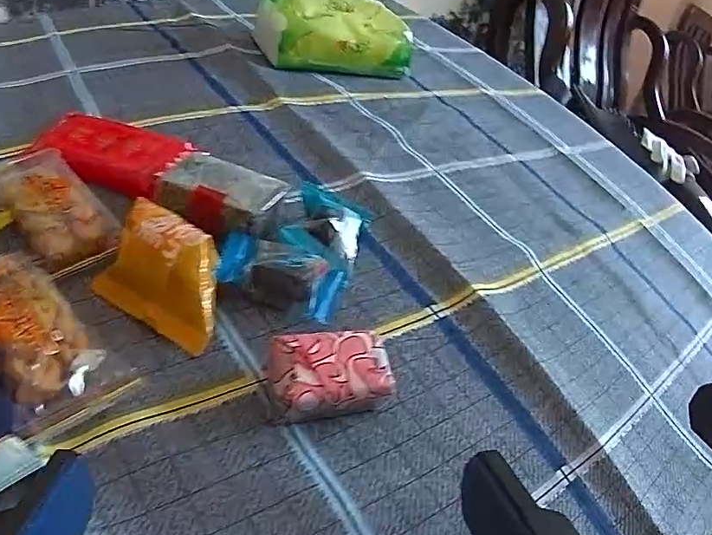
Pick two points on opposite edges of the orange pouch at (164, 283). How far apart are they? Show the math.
True span ≈ 5.1 cm
Opposite edges: (141, 322), (199, 228)
Span in pixels = √((199 − 141)² + (322 − 228)²) = 110 px
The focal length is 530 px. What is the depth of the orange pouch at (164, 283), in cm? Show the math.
Depth = focal length × true span ÷ span in pixels = 530 × 5.1 ÷ 110 = 24.6 cm
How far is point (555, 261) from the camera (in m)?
0.328
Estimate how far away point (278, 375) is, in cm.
21.2
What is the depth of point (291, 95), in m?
0.409
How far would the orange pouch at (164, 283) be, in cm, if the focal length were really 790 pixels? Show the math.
Depth = focal length × true span ÷ span in pixels = 790 × 5.1 ÷ 110 = 36.6 cm
